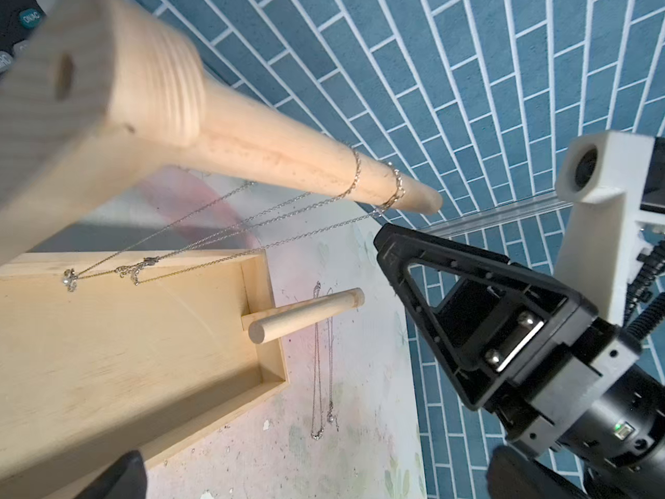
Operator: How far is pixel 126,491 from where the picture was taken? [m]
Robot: 0.083 m
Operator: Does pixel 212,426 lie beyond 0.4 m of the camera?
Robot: no
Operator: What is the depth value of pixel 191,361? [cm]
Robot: 32.7 cm
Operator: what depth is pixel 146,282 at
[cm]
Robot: 30.3 cm
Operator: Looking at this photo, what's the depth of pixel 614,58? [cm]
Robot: 50.0 cm
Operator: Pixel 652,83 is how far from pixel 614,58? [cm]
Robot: 10.1 cm
